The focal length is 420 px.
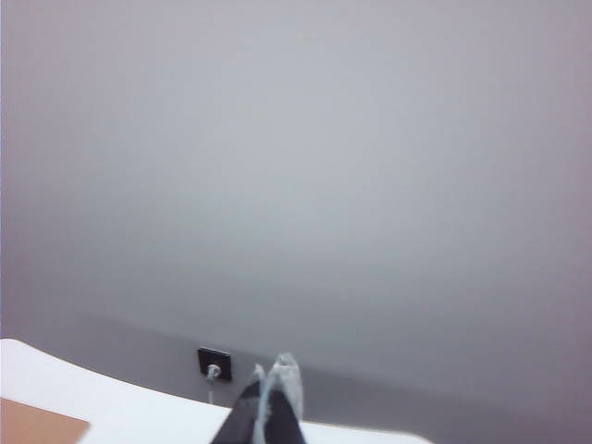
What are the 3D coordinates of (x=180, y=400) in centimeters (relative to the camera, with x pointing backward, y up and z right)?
(-58.3, -24.8, -16.6)

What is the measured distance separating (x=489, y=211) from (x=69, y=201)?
88.6 cm

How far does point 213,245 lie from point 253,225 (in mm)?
116

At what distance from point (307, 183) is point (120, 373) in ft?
2.73

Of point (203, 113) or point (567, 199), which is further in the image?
point (203, 113)

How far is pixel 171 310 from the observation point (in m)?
1.02

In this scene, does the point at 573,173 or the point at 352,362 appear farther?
the point at 352,362

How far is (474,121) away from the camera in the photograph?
64.6 cm

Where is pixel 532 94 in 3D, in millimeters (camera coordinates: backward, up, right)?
(-610, 182, 333)

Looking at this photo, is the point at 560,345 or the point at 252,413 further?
the point at 560,345

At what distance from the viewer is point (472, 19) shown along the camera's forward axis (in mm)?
594

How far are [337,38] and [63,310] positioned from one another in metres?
1.00

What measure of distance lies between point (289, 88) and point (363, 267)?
14.10 inches

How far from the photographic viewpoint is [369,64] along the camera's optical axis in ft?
2.16

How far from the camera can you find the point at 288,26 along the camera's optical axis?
0.67 meters

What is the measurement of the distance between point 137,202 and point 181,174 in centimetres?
14.1

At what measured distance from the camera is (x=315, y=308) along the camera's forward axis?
88.7 centimetres

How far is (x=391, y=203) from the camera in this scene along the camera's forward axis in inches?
29.16

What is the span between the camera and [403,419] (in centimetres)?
93.5

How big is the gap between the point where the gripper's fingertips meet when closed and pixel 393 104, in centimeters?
63.6

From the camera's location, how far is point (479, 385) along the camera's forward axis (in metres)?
0.84

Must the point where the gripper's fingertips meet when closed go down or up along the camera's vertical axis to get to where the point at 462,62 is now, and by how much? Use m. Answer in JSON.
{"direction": "up", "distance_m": 0.269}

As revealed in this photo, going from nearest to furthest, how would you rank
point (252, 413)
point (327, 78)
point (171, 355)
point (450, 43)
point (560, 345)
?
point (252, 413), point (450, 43), point (327, 78), point (560, 345), point (171, 355)

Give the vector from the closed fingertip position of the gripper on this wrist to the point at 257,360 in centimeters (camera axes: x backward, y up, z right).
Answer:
(-90.8, -29.5, -9.5)

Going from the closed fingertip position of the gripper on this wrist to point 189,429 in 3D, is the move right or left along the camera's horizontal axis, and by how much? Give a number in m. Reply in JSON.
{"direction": "left", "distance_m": 0.134}

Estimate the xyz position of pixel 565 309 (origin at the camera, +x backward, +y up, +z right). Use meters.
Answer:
(-0.726, -0.153, 0.454)

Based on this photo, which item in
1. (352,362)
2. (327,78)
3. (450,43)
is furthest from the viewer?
(352,362)
